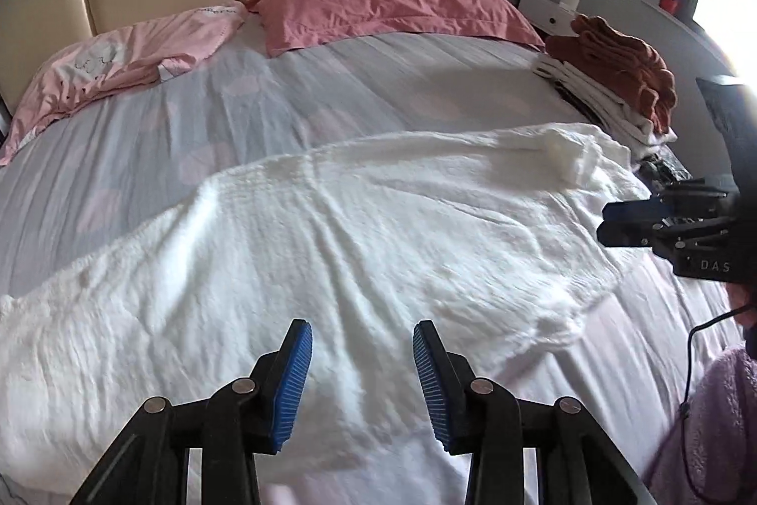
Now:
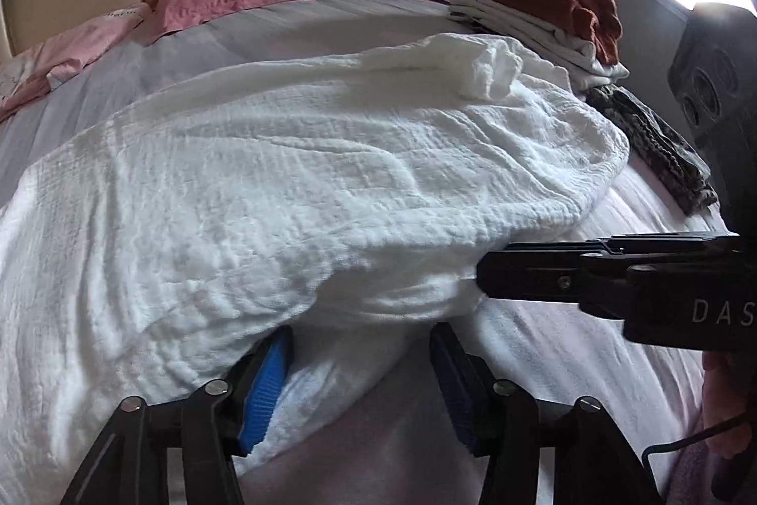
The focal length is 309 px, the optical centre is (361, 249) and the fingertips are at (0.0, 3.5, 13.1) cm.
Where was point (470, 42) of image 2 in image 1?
[573, 142]
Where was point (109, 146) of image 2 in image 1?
[307, 177]
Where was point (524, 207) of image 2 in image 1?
[595, 273]
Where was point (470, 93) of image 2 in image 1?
[567, 179]
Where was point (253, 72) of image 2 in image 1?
[429, 142]
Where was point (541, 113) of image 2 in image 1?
[609, 195]
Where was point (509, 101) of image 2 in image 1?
[590, 186]
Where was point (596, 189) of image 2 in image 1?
[634, 259]
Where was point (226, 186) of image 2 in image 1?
[436, 239]
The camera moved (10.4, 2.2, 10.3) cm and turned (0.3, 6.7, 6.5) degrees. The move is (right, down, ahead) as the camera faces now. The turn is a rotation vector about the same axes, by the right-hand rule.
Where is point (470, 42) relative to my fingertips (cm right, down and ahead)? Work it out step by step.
Match in image 1: (573, 142)
Lens distortion: too large to triangulate
Depth by eye: about 19.5 cm
Right of the camera: about 8.7 cm
Down from the camera: about -16.6 cm
Offset = (right, down, depth) - fingertips = (8.7, -16.6, 19.5) - (0.0, 3.5, 13.1) = (8.7, -20.1, 6.4) cm
Between the fingers? no
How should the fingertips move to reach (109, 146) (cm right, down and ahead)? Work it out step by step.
Match in image 1: (307, 177)
Lens distortion: too large to triangulate
Depth by eye: about 16.5 cm
Right of the camera: about -19.1 cm
Down from the camera: about -7.8 cm
Offset = (right, down, depth) - fingertips = (-19.1, -7.8, 16.5) - (0.0, 3.5, 13.1) = (-19.1, -11.3, 3.4) cm
Between the fingers? no
